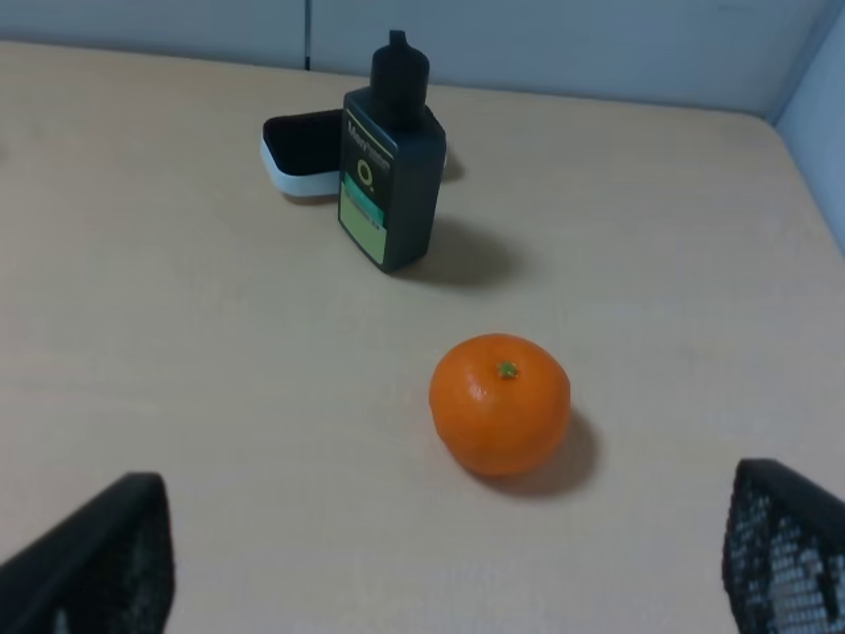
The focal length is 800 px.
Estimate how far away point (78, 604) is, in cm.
8.5
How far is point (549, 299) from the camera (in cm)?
52.9
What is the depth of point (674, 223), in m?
0.60
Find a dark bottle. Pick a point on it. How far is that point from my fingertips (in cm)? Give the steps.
Where the fingertips would meet: at (441, 518), depth ≈ 12.0 cm
Dark bottle: at (394, 139), depth ≈ 45.2 cm
Ahead = object depth - fingertip depth = 45.2 - 12.0 = 33.2 cm
Right of the fingertips ≈ -2.0 cm
Down from the fingertips ≈ -13.0 cm
Distance = √(ahead² + right² + down²) = √(33.2² + (-2.0)² + (-13.0)²) = 35.7 cm
